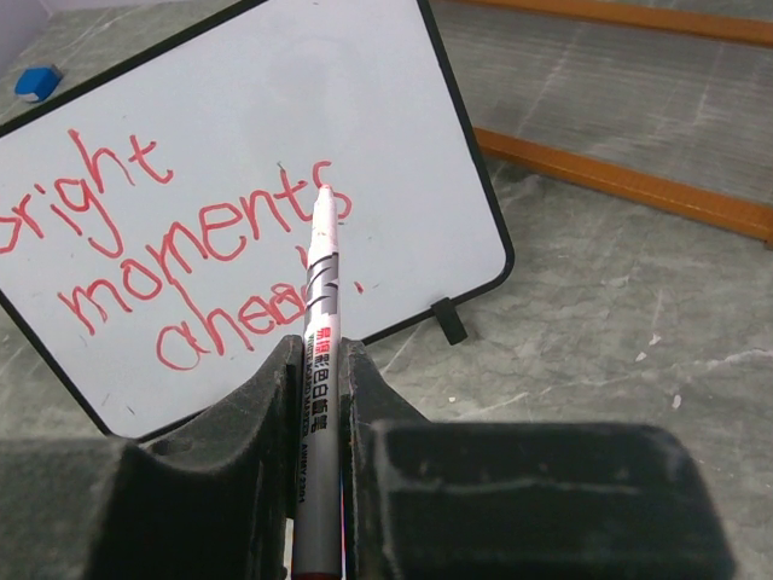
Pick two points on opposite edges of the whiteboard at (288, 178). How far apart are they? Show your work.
True span ≈ 29.6 cm
Edge pixels: (4, 306), (461, 102)
Span in pixels = √((461 - 4)² + (306 - 102)²) = 500 px
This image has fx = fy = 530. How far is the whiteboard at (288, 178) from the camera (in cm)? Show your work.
Depth = focal length × true span / span in pixels = 530 × 29.6 / 500 = 31.4 cm
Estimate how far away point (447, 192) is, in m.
0.312
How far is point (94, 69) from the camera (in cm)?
67.2
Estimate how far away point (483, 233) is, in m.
0.324
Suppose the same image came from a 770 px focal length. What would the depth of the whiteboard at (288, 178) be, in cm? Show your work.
Depth = focal length × true span / span in pixels = 770 × 29.6 / 500 = 45.6 cm
